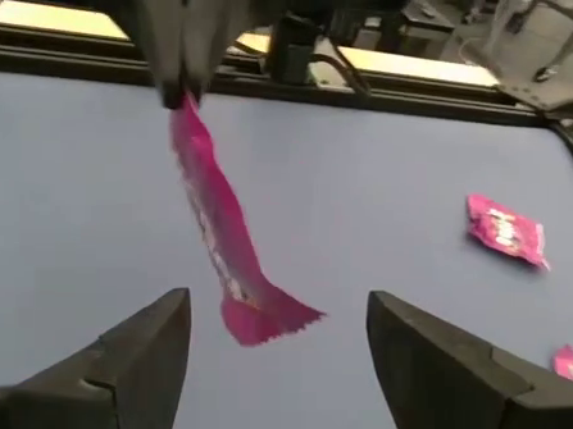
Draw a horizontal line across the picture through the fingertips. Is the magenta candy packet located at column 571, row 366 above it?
no
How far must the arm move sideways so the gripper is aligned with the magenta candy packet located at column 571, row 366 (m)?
right: 0.228
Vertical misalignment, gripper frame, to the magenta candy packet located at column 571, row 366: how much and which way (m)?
down: 0.142
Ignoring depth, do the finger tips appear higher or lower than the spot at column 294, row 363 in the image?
higher
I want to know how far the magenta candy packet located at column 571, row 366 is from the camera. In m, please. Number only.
0.299
